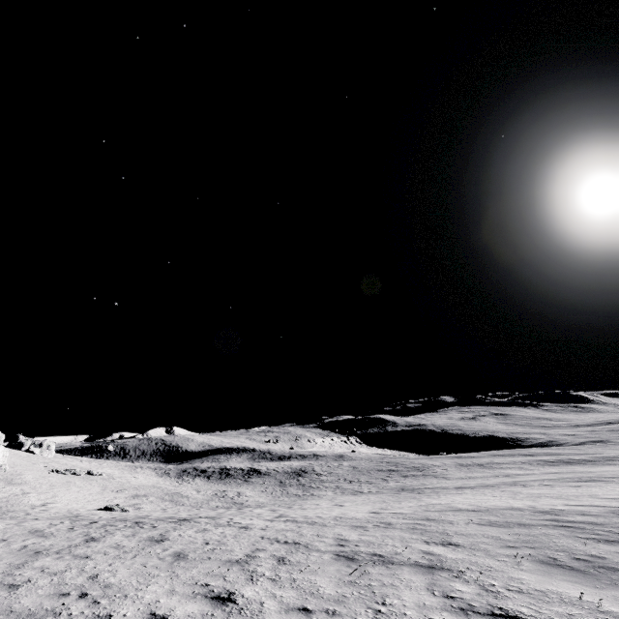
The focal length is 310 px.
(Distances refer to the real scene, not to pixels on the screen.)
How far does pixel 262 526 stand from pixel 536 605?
951cm

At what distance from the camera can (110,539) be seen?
9664 mm

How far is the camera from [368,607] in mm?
4527

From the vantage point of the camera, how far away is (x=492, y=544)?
25.3 feet

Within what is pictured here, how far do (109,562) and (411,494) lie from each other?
75.5 feet

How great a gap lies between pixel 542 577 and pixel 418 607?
115 inches

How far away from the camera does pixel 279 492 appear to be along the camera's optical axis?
38.2 metres

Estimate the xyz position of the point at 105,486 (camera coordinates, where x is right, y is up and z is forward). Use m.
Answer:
(-23.68, -20.53, 36.00)

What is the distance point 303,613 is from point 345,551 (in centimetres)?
359

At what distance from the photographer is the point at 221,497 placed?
36469 millimetres

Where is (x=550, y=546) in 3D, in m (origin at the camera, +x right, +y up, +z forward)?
(5.66, -5.57, 7.26)

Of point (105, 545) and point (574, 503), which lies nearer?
point (105, 545)

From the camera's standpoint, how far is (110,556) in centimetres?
759

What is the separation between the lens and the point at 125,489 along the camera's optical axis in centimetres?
3538

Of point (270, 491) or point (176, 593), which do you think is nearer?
point (176, 593)

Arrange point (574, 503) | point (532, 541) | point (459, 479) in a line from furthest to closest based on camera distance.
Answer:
point (459, 479) > point (574, 503) > point (532, 541)

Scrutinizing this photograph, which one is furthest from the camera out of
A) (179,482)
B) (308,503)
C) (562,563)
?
(179,482)

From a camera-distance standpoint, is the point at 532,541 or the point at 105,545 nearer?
the point at 532,541

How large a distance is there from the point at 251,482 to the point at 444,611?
165 ft

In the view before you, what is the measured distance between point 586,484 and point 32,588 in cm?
2713

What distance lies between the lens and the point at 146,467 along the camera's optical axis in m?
61.0

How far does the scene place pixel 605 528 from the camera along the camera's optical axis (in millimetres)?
8477

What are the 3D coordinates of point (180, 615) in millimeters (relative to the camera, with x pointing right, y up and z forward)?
(-1835, -4350, 4398)
